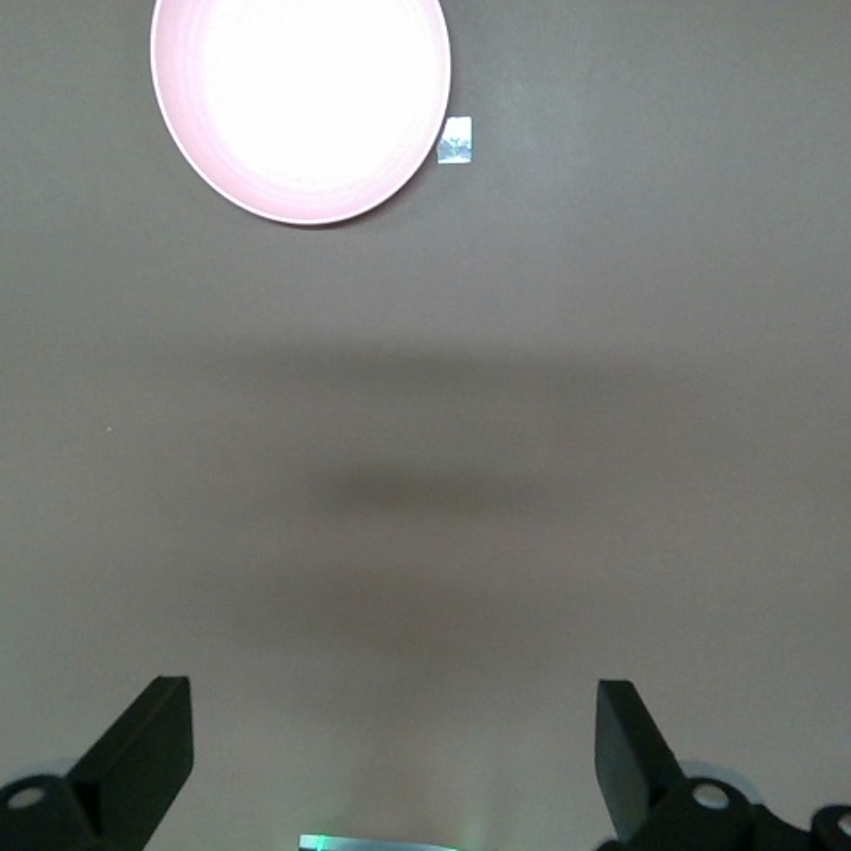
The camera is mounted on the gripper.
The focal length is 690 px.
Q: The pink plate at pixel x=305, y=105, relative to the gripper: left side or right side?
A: Left!
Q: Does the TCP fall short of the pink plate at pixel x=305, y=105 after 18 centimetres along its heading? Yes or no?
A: yes
